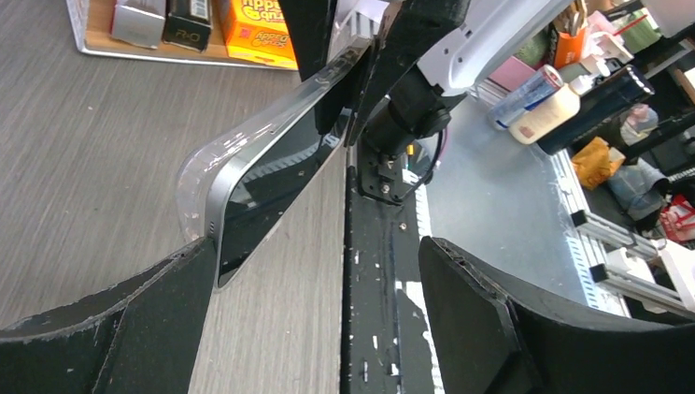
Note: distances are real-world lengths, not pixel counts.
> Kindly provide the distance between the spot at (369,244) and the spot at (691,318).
Approximately 0.742 m
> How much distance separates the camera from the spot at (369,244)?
Approximately 0.487 m
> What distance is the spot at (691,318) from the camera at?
Approximately 0.812 m
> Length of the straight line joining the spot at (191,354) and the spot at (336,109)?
Approximately 0.125 m
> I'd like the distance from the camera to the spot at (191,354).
Approximately 0.121 m
